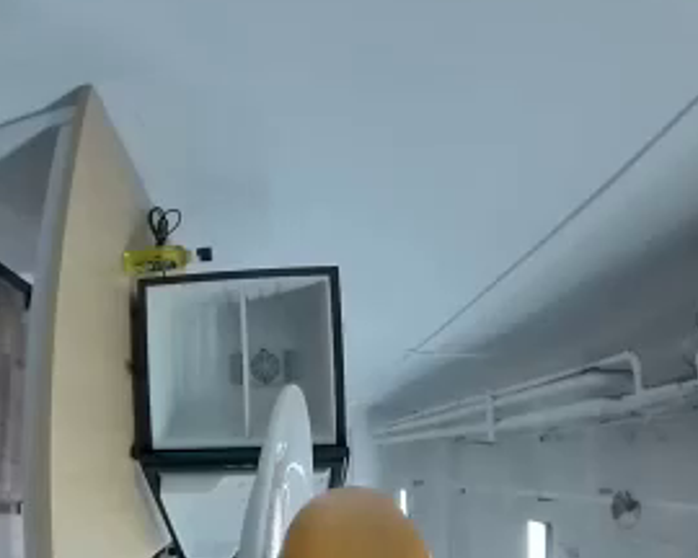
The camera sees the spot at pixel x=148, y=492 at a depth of 0.726 m.
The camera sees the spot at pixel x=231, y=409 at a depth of 0.930 m.
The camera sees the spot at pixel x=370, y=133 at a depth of 0.966 m.
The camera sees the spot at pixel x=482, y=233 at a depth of 1.427 m.
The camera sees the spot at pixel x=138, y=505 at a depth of 0.649 m.
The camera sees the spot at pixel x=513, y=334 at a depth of 2.508 m.
